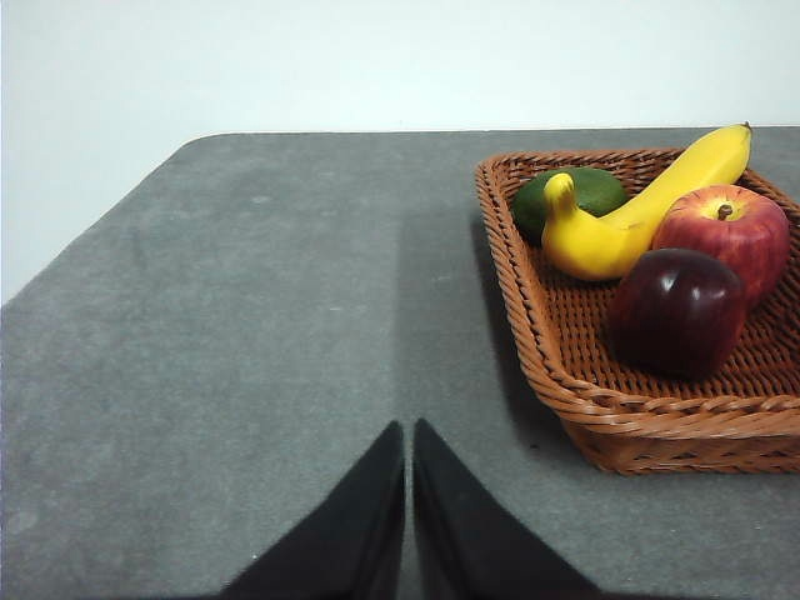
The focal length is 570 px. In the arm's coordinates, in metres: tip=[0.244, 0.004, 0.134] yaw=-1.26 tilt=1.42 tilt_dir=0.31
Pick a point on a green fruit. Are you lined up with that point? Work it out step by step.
Green fruit: pixel (589, 193)
Spot straight below the gripper: below the picture
Gap right in the picture ≈ 0.124 m
Gap up in the picture ≈ 0.288 m
Picture right, in the arm's axes = (cos(yaw), sin(yaw)) = (cos(-1.26), sin(-1.26)) = (0.306, -0.952)
Picture up, in the arm's axes = (-sin(yaw), cos(yaw)) = (0.952, 0.306)
Move = gap right * picture right + gap up * picture up = 0.124 * (0.306, -0.952) + 0.288 * (0.952, 0.306) = (0.312, -0.030) m
Goal = tip + move = (0.244, 0.004) + (0.312, -0.030) = (0.556, -0.026) m
Distance to move = sqrt(0.312^2 + (-0.030)^2) = 0.313 m
Lined up (within 0.02 m)? 0.313 >= 0.02, so no
